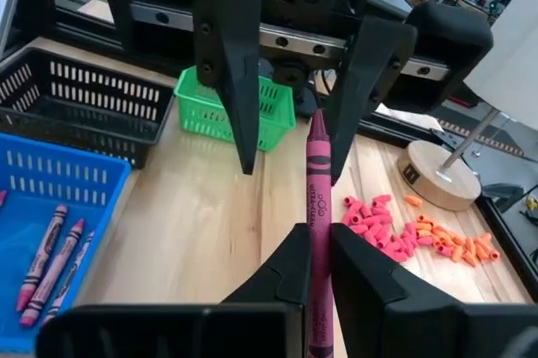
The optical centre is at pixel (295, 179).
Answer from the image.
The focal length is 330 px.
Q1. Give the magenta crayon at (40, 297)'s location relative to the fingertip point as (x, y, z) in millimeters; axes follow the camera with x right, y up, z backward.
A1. [-190, -65, -118]

